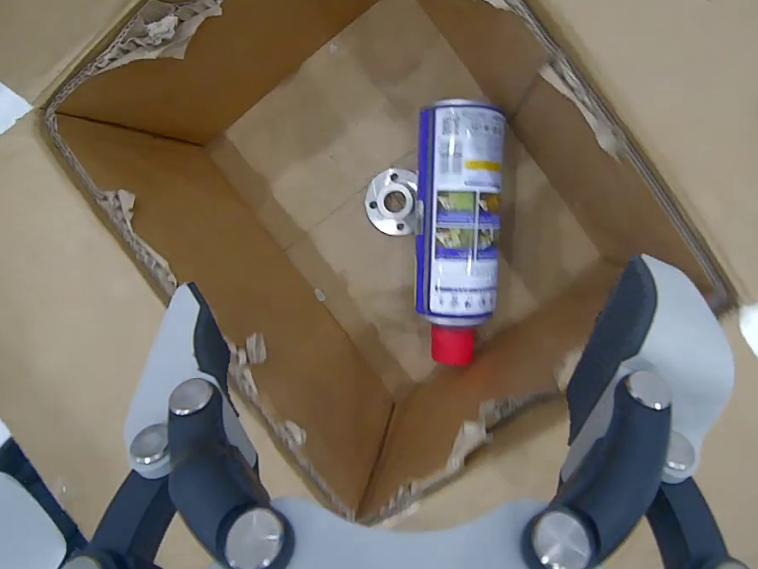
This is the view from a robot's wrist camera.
width of the spray can at (458, 210) more than 8 centimetres?
A: No
B: Yes
A
Horizontally in the image, is the spray can at (458, 210) on the left or the right of the box at (146, 181)?
A: left
B: right
B
